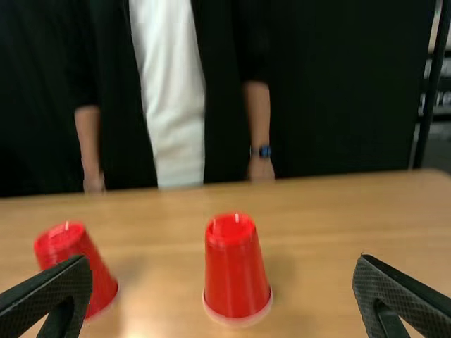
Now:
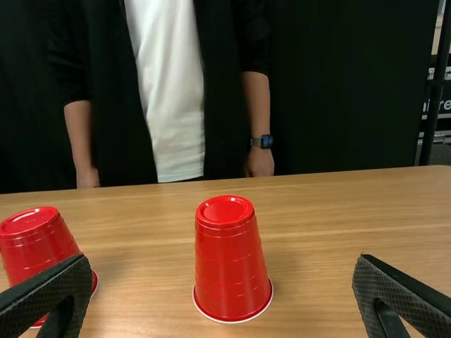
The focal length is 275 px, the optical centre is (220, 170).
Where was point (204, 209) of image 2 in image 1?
[211, 226]
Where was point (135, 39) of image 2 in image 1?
[139, 55]
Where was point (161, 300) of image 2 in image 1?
[175, 302]
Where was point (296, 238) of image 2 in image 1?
[293, 243]
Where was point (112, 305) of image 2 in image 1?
[132, 308]
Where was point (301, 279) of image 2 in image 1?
[298, 282]
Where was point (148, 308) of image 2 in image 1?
[164, 309]
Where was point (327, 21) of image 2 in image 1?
[324, 28]
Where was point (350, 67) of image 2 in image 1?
[346, 72]
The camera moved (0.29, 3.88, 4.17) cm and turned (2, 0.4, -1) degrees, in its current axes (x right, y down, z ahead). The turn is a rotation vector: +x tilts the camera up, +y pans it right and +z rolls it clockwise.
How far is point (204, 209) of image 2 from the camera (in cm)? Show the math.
Match in image 1: (211, 226)
Lens distortion: small
With the camera's turn undone = (211, 226) rotated by (-2, -0.4, 1) degrees = (208, 236)
Shift in y = 236 − 209 = 27 px
Pixels from centre = 236 − 170 = 66 px
Depth = (focal length × move down − pixels from centre × move ahead) ÷ shift = (275 × 3.88 − 66 × 4.17) ÷ 27 = (1067 − 275.22) ÷ 27 = 791.78 ÷ 27 = 29.3 cm
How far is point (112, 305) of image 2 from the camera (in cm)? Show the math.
Match in image 1: (132, 308)
Lens distortion: small
With the camera's turn undone = (132, 308) rotated by (-2, -0.4, 1) degrees = (126, 319)
Shift in x = 126 − 112 = 14 px
Pixels from centre = 126 − 220 = -94 px
Depth = (focal length × move right − pixels from centre × move ahead) ÷ shift = (275 × 0.29 − (-94) × 4.17) ÷ 14 = (79.75 − (-391.98)) ÷ 14 = 471.73 ÷ 14 = 33.7 cm
